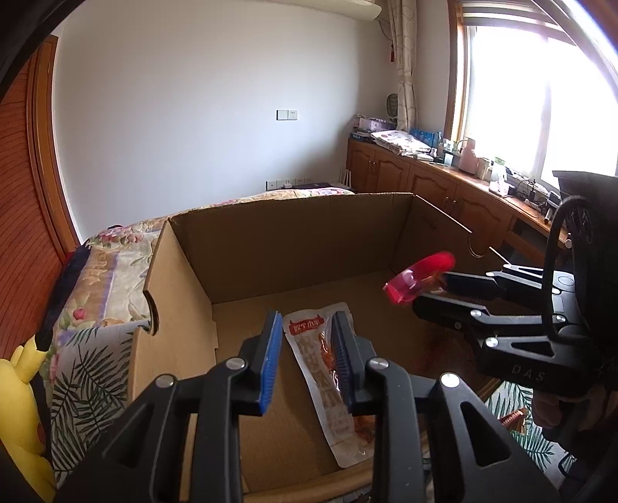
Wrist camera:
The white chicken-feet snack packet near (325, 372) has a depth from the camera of 201 millimeters.
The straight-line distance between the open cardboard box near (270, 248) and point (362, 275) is 146 millimeters.
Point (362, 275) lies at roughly 334 millimeters from the camera.
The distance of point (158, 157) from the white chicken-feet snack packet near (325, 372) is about 1810 millimeters.
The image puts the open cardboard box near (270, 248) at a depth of 257 millimeters.
